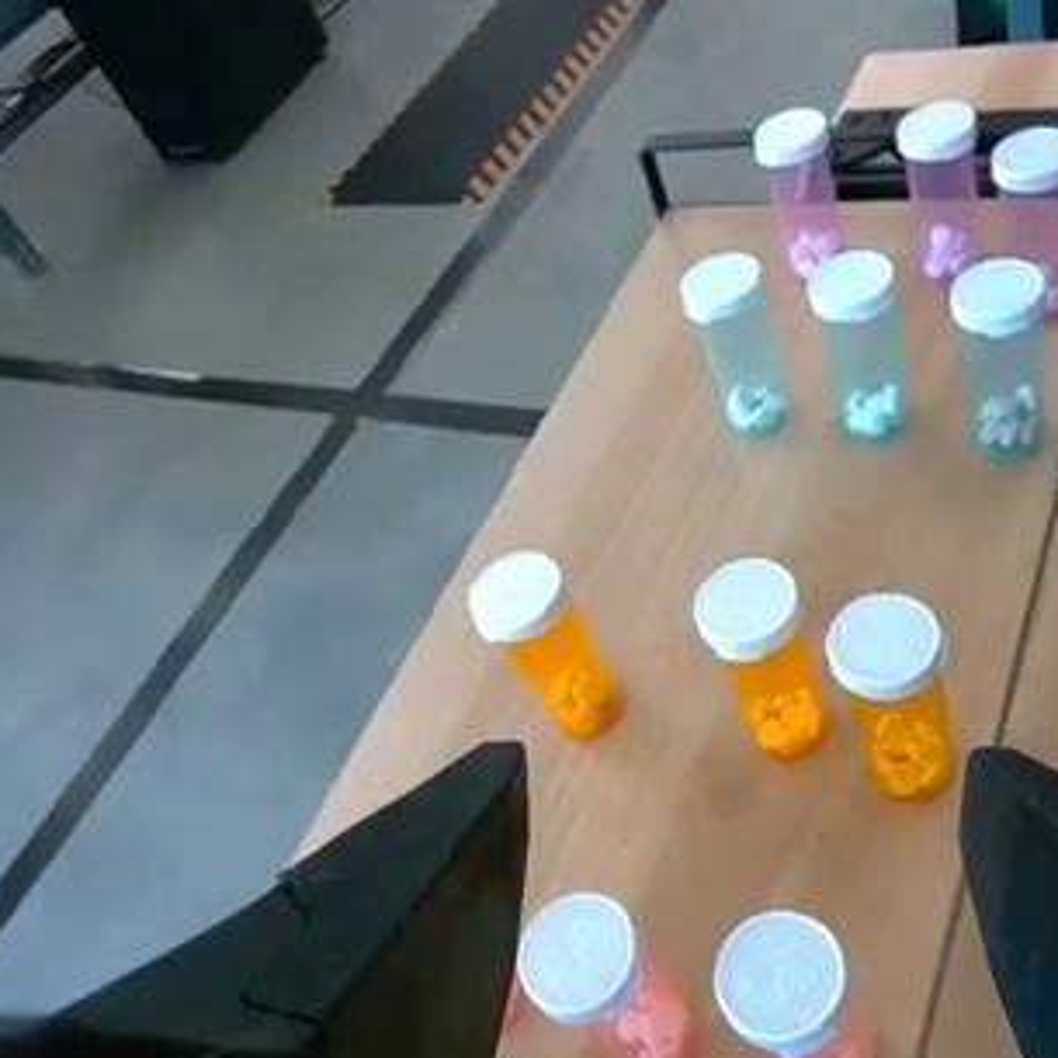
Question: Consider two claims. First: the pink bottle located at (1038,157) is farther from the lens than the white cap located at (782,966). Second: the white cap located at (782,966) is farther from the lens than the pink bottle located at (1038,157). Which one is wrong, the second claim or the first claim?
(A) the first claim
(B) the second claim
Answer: B

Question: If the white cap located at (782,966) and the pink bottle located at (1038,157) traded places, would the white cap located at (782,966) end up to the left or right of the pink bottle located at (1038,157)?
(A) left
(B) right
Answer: B

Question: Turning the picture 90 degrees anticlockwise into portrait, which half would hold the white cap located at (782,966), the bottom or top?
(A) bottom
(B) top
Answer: B

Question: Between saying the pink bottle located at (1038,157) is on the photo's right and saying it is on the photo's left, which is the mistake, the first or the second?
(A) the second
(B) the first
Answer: A

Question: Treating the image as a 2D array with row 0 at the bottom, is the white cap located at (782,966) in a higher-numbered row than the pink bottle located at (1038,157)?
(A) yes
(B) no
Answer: B

